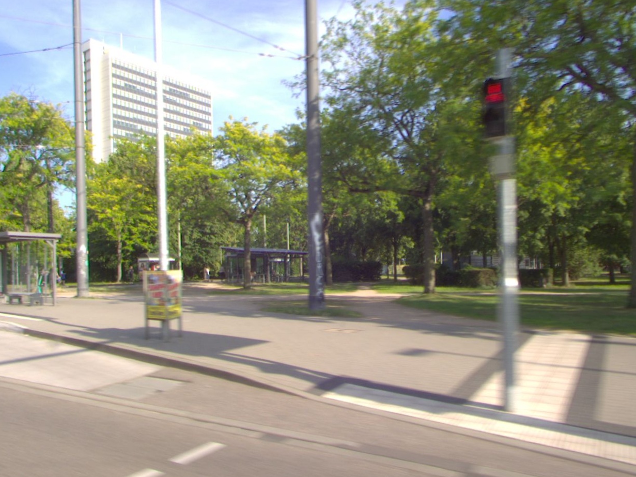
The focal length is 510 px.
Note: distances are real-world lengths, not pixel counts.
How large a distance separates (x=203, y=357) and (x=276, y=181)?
24191mm

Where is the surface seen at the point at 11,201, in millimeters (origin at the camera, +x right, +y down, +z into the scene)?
(-17694, -2028, 29047)

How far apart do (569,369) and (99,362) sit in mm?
7013

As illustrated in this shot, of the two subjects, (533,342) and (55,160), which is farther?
(55,160)

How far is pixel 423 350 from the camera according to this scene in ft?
27.1

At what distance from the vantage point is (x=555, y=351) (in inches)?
313

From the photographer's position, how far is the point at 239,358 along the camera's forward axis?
7.54m

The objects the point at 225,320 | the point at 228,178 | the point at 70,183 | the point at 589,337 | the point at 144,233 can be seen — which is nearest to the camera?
the point at 589,337

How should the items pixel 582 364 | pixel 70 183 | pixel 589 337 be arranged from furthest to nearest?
pixel 70 183 → pixel 589 337 → pixel 582 364

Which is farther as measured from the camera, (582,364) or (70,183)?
(70,183)

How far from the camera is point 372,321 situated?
12.6 m

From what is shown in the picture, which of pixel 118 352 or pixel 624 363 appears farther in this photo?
pixel 118 352

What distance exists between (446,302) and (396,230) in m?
29.2

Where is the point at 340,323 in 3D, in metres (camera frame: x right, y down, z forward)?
(0.54, 1.96, 12.02)

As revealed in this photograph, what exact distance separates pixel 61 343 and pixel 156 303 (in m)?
2.44

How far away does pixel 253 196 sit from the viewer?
1180 inches

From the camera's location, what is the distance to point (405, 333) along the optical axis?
10236 millimetres

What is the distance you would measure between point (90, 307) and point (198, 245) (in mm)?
45133

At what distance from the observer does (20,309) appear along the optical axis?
51.9 ft

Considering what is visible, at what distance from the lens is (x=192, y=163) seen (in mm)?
31895

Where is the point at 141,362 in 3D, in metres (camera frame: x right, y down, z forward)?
(-2.81, 1.90, 7.93)

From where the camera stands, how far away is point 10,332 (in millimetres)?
11765

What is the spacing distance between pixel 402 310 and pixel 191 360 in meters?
9.59
